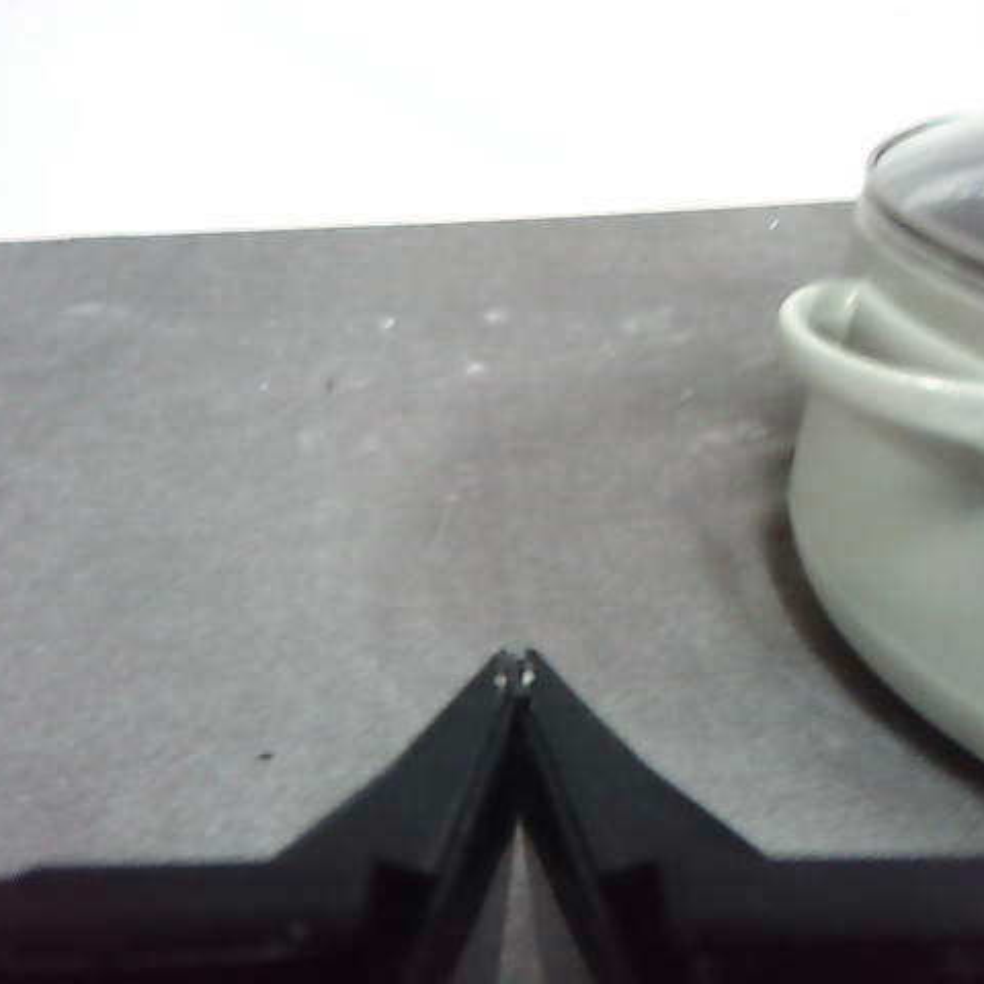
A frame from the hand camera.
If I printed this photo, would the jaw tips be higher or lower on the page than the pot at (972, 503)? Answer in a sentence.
In the photo, the jaw tips appear lower than the pot at (972, 503).

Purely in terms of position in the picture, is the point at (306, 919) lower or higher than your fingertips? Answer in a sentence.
The point at (306, 919) is lower in the picture.

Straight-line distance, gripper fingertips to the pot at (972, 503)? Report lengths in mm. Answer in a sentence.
The pot is 142 millimeters away.

